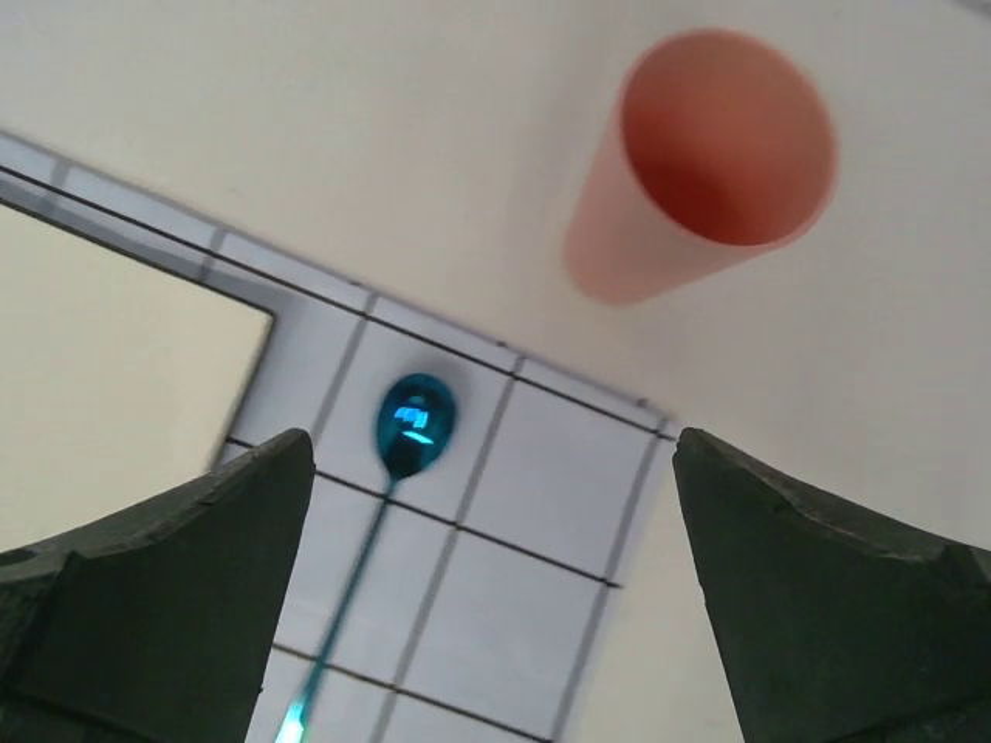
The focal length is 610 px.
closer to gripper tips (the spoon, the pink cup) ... The spoon
